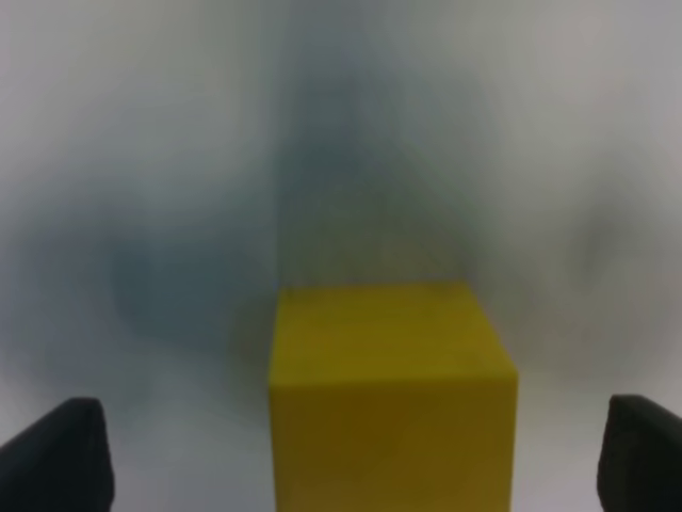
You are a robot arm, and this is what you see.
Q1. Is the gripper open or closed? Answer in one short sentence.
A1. The gripper is open.

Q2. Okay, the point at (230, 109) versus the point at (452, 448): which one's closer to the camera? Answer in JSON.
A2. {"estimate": "point at (452, 448)"}

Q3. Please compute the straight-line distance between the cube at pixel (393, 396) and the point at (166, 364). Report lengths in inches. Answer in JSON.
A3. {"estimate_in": 2.6}

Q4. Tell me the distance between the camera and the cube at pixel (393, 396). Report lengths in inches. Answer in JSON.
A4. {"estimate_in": 4.1}

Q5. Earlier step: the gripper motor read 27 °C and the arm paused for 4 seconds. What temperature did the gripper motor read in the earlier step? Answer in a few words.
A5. 27 °C

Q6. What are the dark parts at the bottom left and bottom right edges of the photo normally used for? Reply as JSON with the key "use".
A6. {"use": "gripping and holding objects"}

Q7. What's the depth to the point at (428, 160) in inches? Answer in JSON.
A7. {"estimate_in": 5.3}

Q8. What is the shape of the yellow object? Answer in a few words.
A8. A cube or box shape

